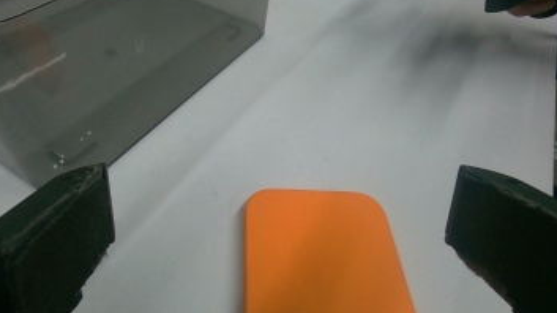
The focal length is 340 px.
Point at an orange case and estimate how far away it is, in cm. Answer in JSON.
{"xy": [327, 293], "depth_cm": 15.2}
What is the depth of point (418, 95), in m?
0.266
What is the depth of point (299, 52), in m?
0.290
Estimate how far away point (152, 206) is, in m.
0.186
